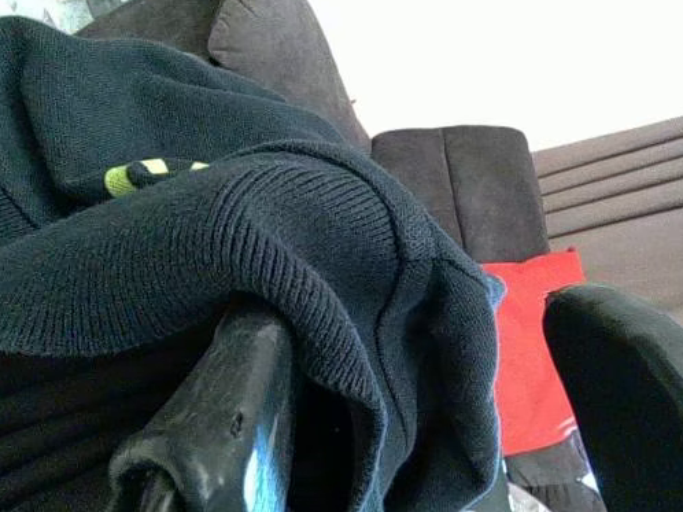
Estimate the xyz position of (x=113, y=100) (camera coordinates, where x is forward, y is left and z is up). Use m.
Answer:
(0.149, 0.062, 0.042)

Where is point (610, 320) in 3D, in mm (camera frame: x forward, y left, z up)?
(84, -41, -10)

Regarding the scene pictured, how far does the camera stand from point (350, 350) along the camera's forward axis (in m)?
0.09

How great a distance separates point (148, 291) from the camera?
3.27 inches

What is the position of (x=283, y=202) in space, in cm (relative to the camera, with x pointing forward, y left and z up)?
(9.0, 0.9, 0.9)

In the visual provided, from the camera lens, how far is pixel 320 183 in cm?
9.6

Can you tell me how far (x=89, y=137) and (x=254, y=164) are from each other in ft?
0.23

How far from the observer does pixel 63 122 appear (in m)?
0.14

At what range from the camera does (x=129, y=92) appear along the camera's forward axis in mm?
152

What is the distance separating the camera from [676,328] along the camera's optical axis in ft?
0.26

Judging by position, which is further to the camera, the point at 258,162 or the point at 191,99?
the point at 191,99

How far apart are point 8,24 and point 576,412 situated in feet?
0.52

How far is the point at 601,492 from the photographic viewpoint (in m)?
0.09

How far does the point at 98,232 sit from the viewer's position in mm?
88

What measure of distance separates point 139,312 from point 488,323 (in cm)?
7.2

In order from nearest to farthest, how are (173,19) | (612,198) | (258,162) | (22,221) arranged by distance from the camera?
(258,162)
(22,221)
(173,19)
(612,198)

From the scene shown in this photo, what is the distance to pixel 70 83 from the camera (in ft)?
0.47

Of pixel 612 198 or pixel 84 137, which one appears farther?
pixel 612 198

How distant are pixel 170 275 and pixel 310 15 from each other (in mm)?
1028

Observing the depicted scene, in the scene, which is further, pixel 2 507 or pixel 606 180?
pixel 606 180

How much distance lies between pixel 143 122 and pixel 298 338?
9.7 centimetres

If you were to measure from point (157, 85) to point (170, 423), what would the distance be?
0.12 meters

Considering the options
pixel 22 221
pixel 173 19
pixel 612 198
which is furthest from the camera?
pixel 612 198
